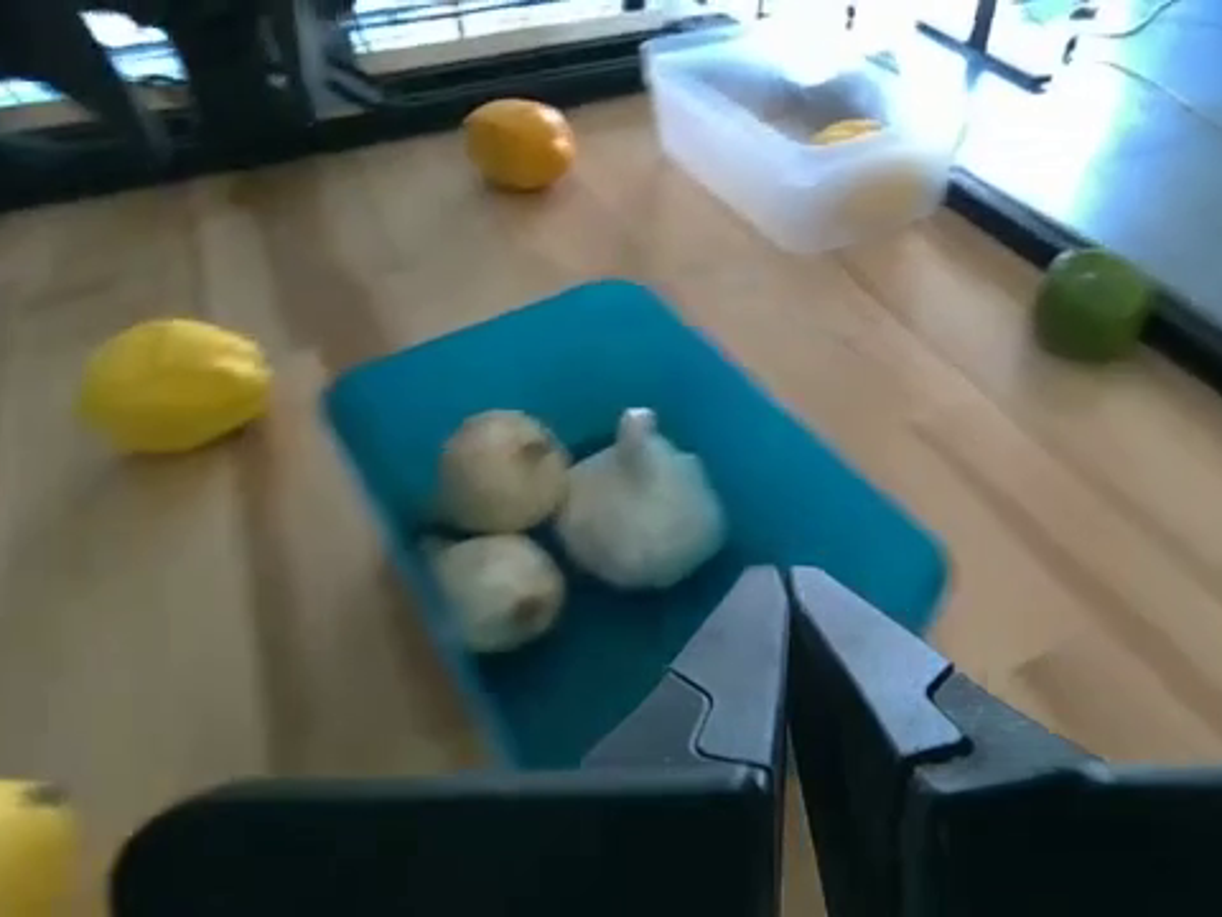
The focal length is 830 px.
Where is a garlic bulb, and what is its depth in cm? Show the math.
Position in the image: (642, 518)
Endpoints: (582, 566), (694, 459)
Apparent size = √((694 - 582)² + (566 - 459)²) = 155 px
Actual size ≈ 5.3 cm
Distance = focal length × actual size / apparent size = 830 × 5.3 / 155 = 28.4 cm
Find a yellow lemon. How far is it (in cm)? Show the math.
Position in the image: (179, 378)
Endpoints: (175, 319), (175, 452)
Apparent size = 452 - 319 = 133 px
Actual size ≈ 5.3 cm
Distance = focal length × actual size / apparent size = 830 × 5.3 / 133 = 33.1 cm
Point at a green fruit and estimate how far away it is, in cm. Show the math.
Position in the image: (1095, 296)
Endpoints: (1071, 358), (1115, 255)
Apparent size = √((1115 - 1071)² + (358 - 255)²) = 112 px
Actual size ≈ 5.0 cm
Distance = focal length × actual size / apparent size = 830 × 5.0 / 112 = 37.1 cm
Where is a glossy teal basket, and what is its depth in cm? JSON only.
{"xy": [586, 355], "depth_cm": 32.9}
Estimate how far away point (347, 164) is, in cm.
53.9
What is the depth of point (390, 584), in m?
0.297
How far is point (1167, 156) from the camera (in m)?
2.511
